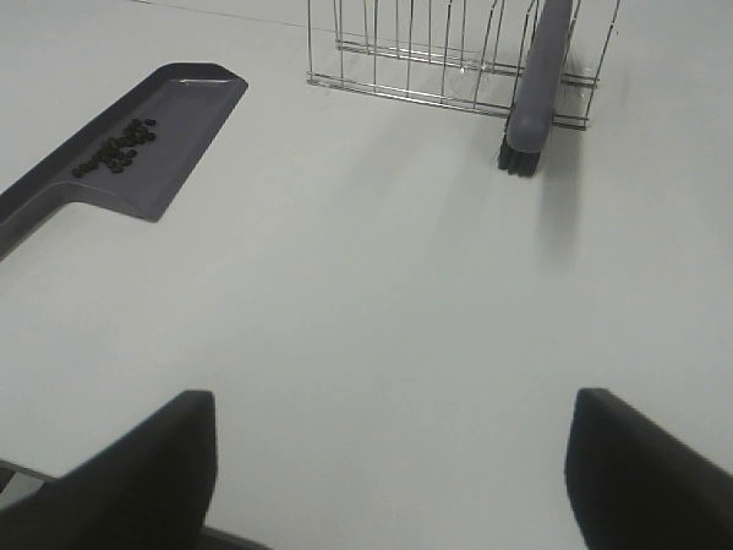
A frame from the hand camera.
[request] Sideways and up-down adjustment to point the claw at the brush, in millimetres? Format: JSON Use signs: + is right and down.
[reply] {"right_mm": 120, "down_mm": -42}
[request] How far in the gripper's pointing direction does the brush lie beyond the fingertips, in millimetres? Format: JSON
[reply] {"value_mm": 388}
